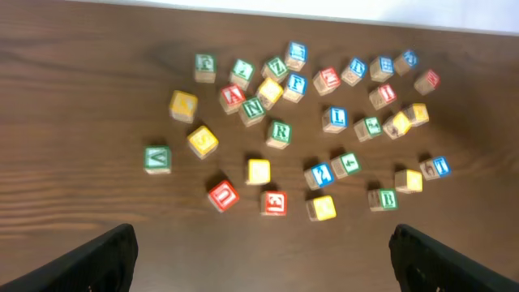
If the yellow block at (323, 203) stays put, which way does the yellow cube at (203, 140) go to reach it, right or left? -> right
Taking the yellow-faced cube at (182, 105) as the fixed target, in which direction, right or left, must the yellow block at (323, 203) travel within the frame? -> left
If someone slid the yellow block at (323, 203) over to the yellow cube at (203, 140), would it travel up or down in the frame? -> up
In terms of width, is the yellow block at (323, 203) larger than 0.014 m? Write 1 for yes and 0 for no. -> 1
